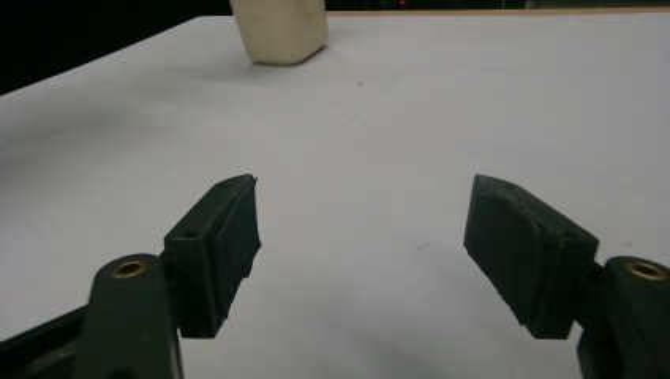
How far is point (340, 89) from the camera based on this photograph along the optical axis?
1.022 feet

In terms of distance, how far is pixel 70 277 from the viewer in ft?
0.605

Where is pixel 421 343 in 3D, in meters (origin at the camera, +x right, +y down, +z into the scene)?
(0.033, 0.058, 0.129)

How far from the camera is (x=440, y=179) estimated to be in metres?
0.197

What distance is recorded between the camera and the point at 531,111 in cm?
23.4

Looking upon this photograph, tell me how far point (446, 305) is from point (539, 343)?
1.33 inches

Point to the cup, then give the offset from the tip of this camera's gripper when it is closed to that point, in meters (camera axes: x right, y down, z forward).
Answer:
[282,30], offset (-0.062, -0.167, 0.235)

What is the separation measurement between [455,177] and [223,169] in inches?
6.06

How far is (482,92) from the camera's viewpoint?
265mm

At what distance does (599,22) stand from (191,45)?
50.9 centimetres

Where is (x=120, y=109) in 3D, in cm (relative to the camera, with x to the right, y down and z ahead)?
(-22.4, -8.4, 35.9)

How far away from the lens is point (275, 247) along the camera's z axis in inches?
6.98

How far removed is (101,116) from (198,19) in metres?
0.388

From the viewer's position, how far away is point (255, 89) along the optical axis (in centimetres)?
34.3

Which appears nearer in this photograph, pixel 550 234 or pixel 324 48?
pixel 550 234

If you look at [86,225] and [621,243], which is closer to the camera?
[621,243]

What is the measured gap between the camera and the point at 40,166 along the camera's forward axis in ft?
0.948

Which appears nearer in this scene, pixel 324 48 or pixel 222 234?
pixel 222 234
